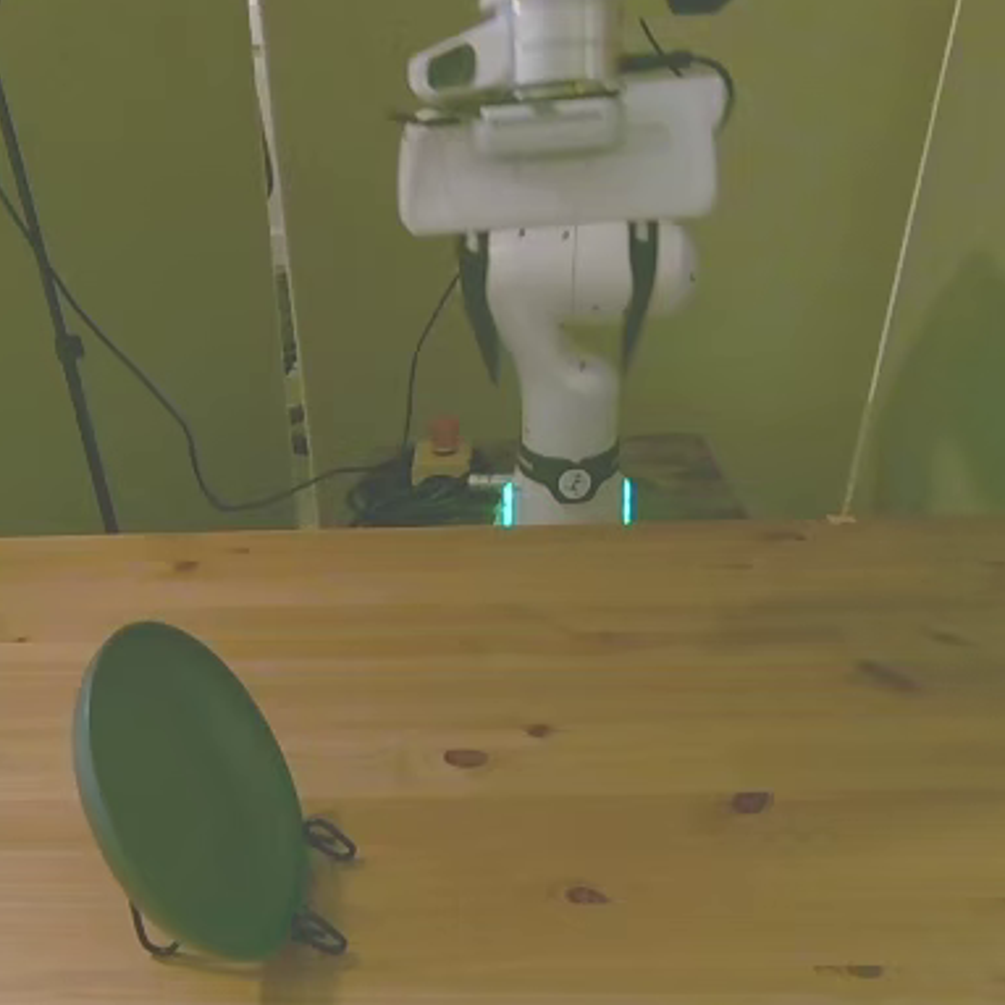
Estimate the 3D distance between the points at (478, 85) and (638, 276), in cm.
15.2
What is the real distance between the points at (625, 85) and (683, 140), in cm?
4.8
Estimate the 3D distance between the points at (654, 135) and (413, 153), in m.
0.148
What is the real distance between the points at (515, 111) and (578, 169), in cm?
5.2
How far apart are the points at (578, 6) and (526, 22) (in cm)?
3.0
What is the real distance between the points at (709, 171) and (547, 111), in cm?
10.5
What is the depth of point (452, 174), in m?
0.645
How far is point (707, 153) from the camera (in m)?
0.612
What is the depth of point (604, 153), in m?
0.625
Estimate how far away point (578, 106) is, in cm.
60.7
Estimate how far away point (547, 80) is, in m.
0.590
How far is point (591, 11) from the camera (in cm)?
57.8
